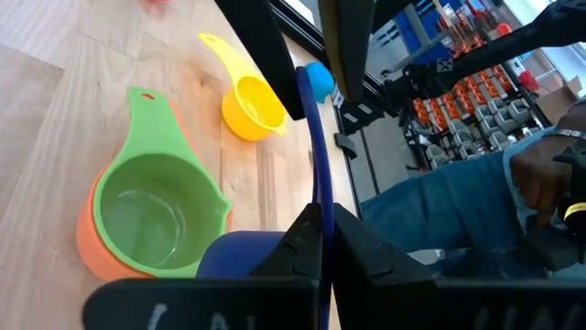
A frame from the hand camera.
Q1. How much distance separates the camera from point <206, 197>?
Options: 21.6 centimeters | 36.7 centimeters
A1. 21.6 centimeters

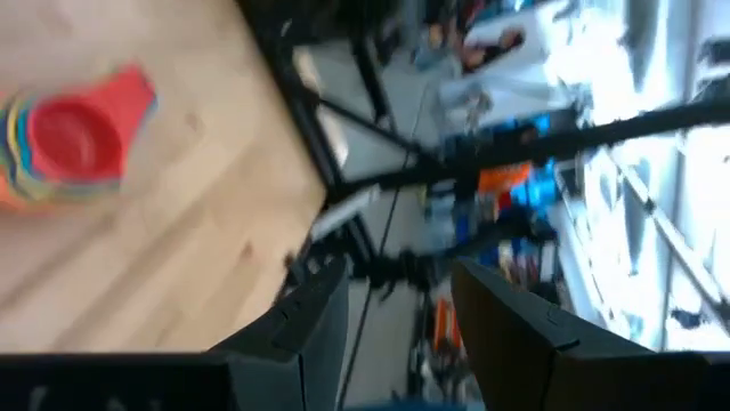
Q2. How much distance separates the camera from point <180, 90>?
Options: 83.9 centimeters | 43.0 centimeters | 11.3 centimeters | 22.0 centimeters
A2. 43.0 centimeters

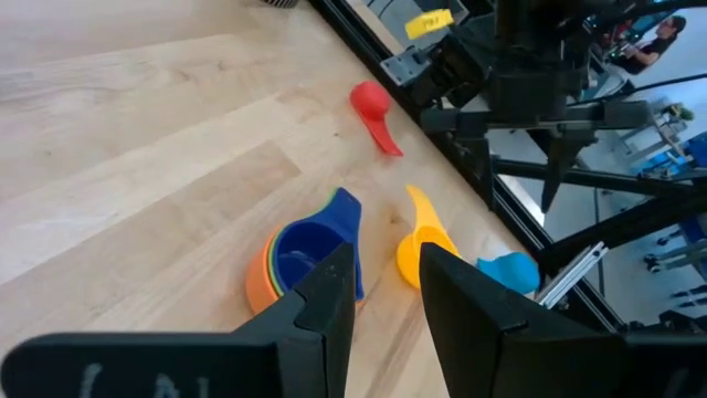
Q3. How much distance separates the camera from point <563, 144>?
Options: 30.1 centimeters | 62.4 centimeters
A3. 30.1 centimeters

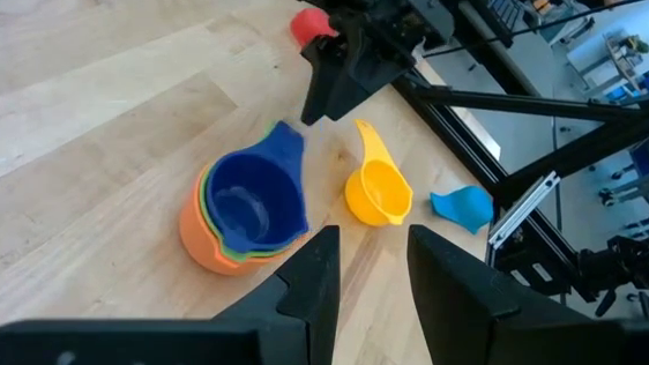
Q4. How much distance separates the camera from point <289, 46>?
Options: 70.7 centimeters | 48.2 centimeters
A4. 48.2 centimeters

